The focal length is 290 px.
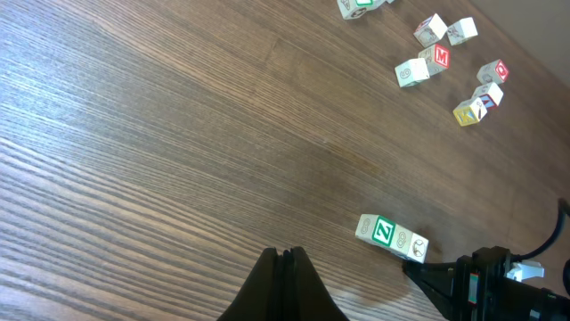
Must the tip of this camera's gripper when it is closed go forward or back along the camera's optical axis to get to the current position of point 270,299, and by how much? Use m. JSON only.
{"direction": "back", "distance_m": 0.027}

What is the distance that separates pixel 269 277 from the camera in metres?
0.072

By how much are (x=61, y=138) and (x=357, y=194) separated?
0.310 m

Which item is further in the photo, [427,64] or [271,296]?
[427,64]

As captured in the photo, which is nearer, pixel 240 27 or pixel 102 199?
pixel 102 199

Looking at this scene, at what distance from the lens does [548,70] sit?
0.589 m

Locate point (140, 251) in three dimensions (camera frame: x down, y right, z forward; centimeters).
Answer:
(8.1, -13.1, 25.9)

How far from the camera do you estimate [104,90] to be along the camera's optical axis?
0.864 ft

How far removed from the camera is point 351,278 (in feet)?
1.123

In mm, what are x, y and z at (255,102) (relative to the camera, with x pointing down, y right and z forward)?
(-66, -33, 321)

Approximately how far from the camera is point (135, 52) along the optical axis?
278mm

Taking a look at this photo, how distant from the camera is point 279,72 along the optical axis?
33.8 centimetres

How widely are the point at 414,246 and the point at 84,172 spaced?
35.9cm

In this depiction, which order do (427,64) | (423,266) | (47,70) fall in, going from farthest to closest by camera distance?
(427,64) > (423,266) > (47,70)

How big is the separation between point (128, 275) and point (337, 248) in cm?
21.8

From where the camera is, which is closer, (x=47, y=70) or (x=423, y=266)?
(x=47, y=70)

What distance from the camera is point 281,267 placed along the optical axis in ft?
0.271

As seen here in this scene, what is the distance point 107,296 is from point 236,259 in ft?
0.375

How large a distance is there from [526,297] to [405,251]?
0.113 m

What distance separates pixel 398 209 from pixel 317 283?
13.72 inches

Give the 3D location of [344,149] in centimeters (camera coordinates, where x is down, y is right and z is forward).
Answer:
(-1.5, 7.3, 36.1)

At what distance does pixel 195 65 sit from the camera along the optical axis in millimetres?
300

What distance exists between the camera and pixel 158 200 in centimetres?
27.0

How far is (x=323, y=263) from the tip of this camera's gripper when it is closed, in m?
0.253

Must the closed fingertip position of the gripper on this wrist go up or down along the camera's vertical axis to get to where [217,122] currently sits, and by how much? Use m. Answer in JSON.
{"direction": "up", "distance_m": 0.074}

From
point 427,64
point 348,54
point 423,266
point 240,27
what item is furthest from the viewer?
point 427,64

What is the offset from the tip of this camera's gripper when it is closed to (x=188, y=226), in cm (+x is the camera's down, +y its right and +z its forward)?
(2.9, -9.2, 18.2)
